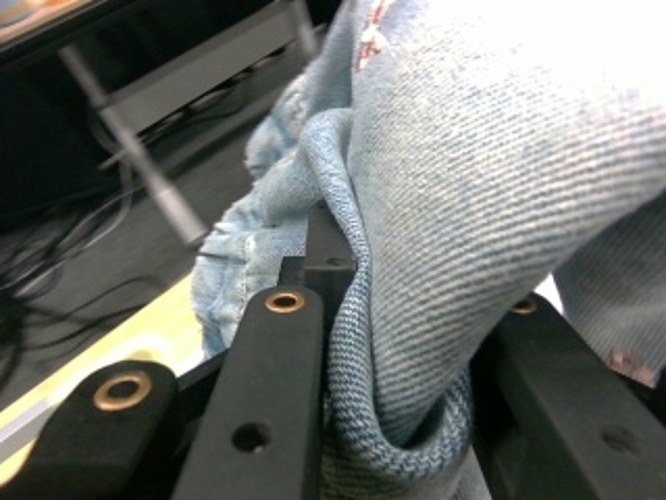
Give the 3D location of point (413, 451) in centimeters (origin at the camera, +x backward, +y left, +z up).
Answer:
(-7.3, -1.3, -3.3)

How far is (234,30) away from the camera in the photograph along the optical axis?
5.284 ft

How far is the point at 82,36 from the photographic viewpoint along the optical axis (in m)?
0.851

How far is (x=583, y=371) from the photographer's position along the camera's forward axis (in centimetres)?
6.3

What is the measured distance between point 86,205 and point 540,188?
1972 mm

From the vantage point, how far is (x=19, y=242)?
170.7cm

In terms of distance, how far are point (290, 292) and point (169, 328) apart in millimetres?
350

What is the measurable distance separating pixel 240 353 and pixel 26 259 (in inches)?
75.10

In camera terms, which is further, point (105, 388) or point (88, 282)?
point (88, 282)

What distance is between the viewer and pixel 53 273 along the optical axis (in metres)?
1.547

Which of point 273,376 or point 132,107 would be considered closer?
point 273,376

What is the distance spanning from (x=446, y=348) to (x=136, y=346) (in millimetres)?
382

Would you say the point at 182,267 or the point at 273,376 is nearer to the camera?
the point at 273,376

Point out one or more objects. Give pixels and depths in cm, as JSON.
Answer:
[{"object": "denim", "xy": [483, 209], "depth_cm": 6.2}]

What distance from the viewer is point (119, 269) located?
1478mm

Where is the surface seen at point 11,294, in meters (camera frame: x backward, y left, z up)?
(-1.485, 1.047, -0.146)

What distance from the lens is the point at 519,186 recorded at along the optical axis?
2.35 inches

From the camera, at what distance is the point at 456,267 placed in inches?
2.54
